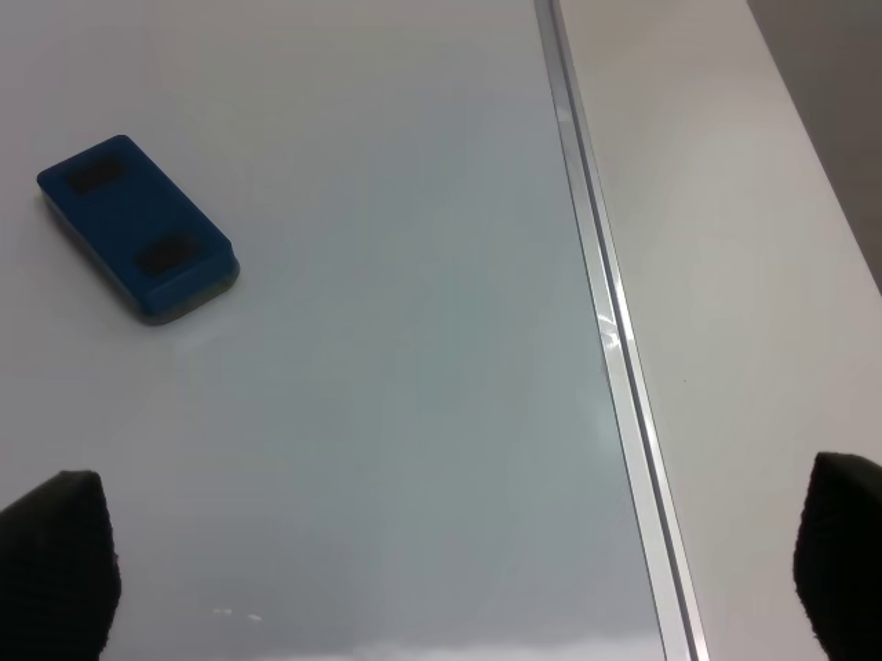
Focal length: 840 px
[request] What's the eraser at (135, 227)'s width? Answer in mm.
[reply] around 57 mm
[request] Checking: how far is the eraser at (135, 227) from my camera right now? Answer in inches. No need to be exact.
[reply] around 17 in
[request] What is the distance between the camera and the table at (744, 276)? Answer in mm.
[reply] around 465 mm
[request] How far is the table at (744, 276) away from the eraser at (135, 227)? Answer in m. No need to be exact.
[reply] around 0.32 m
